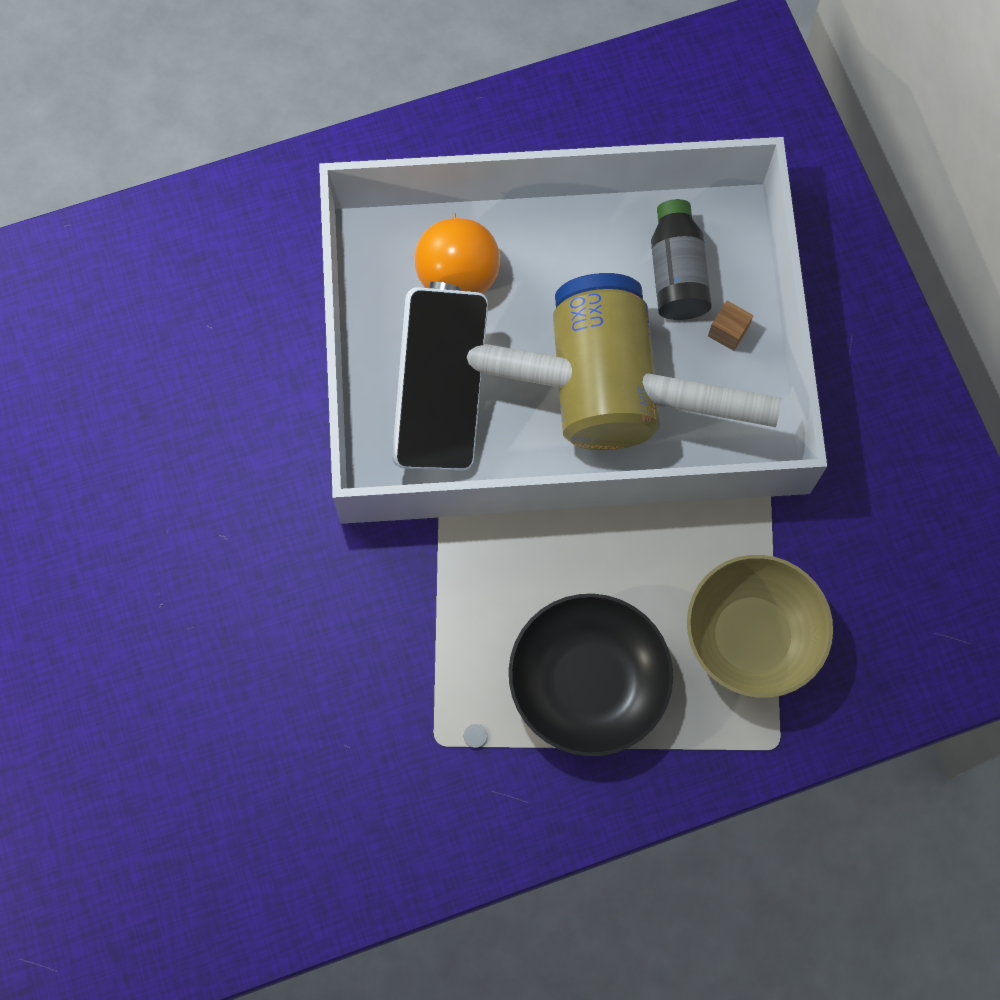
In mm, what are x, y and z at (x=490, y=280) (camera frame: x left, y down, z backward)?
(8, -188, -1410)

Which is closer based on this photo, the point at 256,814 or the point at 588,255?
the point at 256,814

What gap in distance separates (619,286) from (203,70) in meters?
1.16

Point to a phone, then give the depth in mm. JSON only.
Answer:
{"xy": [438, 379], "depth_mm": 1362}

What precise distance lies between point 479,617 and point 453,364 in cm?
21.1

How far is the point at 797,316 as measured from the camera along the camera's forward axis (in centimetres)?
137.6

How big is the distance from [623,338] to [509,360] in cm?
9.6

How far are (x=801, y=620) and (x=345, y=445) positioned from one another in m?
0.41

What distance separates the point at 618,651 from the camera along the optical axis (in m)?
1.35

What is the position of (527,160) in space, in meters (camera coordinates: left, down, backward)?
(-0.024, -0.292, -1.414)

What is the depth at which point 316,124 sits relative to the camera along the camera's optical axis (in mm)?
2290

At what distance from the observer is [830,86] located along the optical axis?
1668mm

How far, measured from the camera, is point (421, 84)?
2310mm

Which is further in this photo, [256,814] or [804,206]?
[804,206]

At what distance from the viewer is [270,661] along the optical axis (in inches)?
53.41

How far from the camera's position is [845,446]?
141.5 cm

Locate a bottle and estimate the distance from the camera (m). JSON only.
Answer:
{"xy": [680, 263], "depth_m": 1.411}

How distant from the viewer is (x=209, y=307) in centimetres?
145.0
